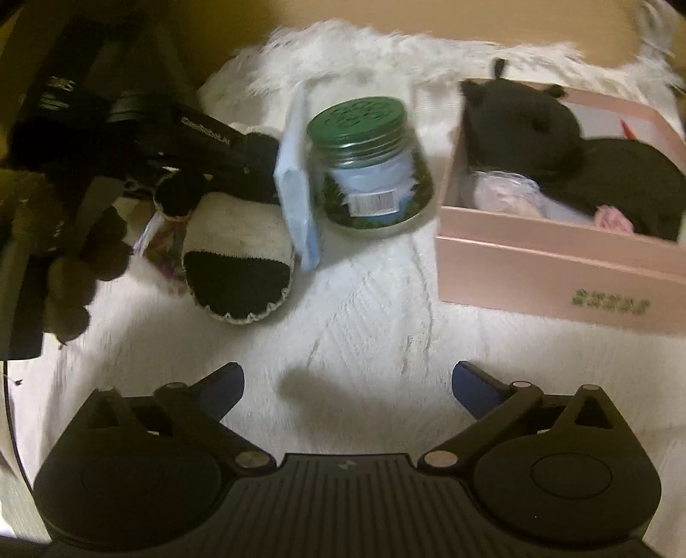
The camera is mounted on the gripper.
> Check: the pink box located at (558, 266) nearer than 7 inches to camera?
yes
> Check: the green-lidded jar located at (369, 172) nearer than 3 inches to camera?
no
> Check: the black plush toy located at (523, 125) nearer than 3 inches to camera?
no
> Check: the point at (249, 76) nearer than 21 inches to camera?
yes
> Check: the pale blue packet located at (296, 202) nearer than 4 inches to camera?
no
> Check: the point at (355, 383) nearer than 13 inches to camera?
yes
